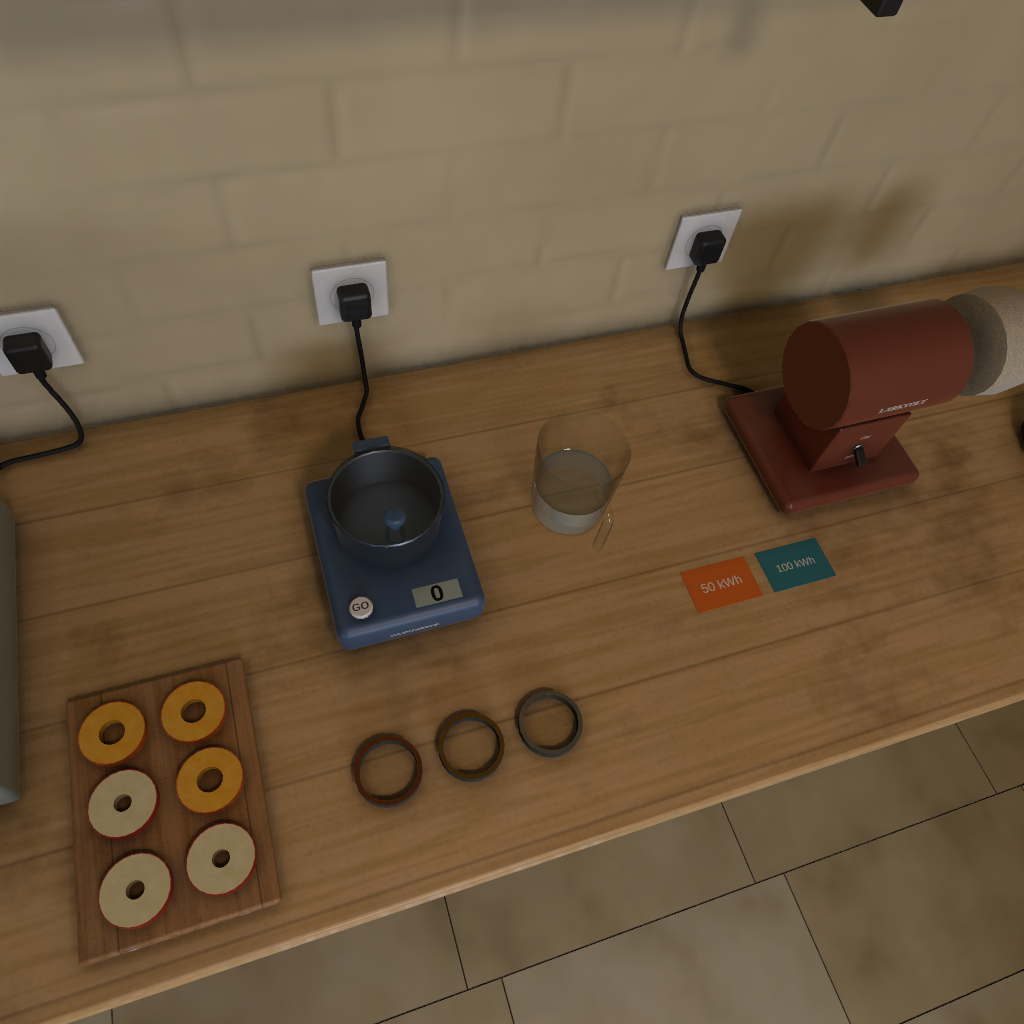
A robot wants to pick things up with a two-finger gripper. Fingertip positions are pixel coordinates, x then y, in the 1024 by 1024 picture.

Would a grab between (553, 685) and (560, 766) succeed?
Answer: Yes

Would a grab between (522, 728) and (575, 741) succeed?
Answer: No

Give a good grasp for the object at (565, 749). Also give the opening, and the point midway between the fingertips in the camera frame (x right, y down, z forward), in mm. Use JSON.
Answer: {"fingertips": [[510, 704], [588, 745]], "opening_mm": 90, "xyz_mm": [39, 221, 831]}

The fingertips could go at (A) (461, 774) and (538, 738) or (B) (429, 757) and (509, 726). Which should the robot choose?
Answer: B

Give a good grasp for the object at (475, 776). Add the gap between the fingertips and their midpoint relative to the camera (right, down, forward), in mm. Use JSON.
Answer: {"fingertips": [[428, 738], [513, 755]], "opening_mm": 88, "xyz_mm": [-42, 238, 811]}

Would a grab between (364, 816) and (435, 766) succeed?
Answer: No

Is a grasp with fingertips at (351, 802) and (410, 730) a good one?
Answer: Yes

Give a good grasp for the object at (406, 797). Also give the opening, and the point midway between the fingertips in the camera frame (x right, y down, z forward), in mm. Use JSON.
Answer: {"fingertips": [[358, 803], [415, 738]], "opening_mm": 82, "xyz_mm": [-123, 256, 792]}

